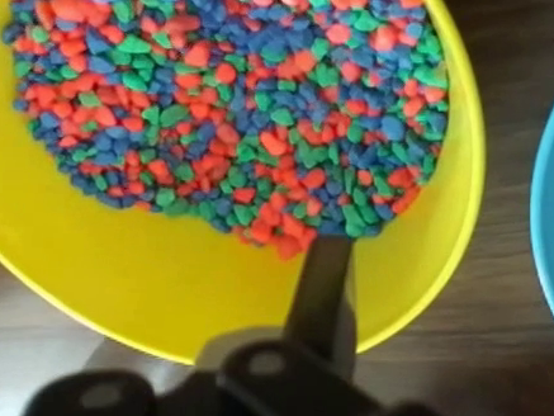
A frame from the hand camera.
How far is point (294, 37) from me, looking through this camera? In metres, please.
0.291
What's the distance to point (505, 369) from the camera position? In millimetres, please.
369
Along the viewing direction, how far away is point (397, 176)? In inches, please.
11.8
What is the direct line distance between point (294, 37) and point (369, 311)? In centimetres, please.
8.9
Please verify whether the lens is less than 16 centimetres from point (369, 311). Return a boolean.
False
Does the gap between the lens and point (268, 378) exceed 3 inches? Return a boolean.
True
